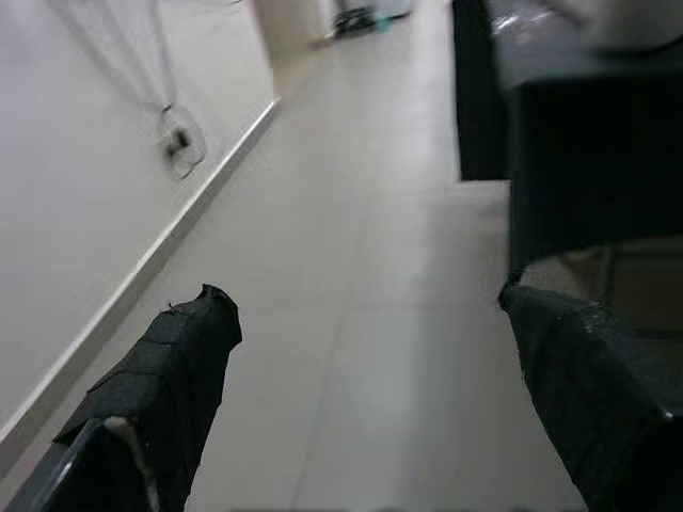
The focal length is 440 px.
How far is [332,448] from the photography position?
0.862m

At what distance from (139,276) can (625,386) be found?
141.1 cm

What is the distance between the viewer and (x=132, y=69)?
1306mm

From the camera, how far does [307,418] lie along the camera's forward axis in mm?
913

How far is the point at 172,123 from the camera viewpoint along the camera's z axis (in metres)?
1.477

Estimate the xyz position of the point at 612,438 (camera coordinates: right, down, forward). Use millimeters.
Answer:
(42, 28, 67)

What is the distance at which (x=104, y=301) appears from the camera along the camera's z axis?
1.207 m

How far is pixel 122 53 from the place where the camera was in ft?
4.166

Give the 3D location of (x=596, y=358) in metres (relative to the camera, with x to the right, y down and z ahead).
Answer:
(0.042, 0.017, 0.071)

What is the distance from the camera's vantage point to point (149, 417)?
0.067 meters

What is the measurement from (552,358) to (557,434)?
0.015 metres

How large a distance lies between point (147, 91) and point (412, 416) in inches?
48.11

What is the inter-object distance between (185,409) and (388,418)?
0.868 meters

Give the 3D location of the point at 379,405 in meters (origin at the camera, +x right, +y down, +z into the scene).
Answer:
(0.084, 0.314, 0.902)

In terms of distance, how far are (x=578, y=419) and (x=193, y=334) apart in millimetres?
71

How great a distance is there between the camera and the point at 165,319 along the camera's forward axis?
0.092m

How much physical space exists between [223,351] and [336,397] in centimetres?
88.2

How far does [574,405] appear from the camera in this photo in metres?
0.076
